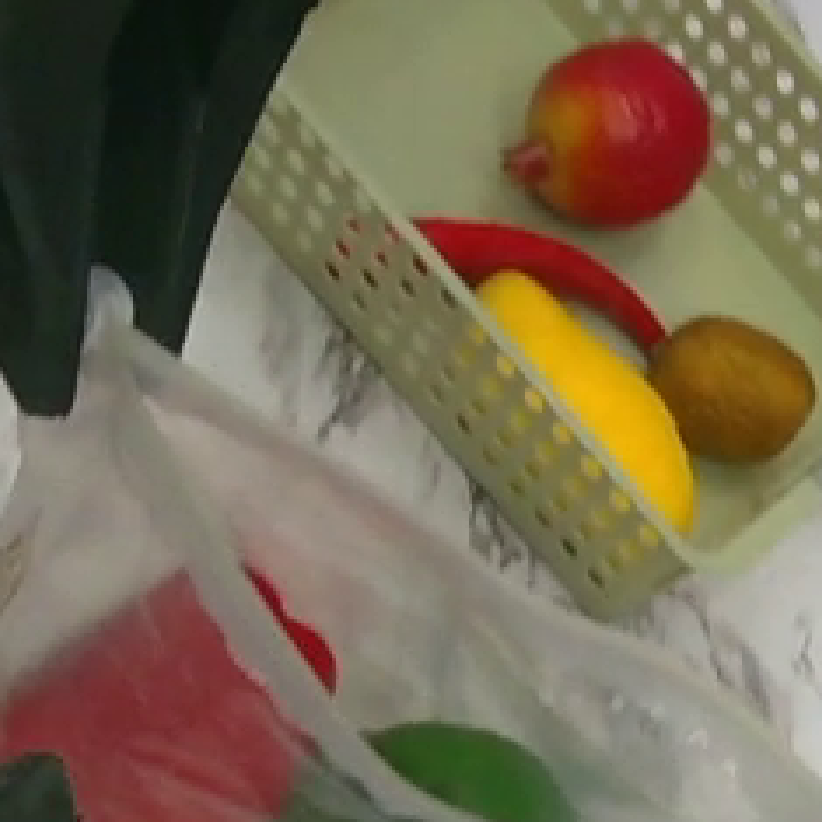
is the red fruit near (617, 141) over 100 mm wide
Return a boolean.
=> false
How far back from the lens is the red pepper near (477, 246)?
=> 52.4 cm
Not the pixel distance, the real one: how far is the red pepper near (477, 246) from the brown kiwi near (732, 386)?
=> 11.1 cm
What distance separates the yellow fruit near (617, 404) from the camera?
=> 48.7 cm
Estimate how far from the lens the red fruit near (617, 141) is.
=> 52.4 cm
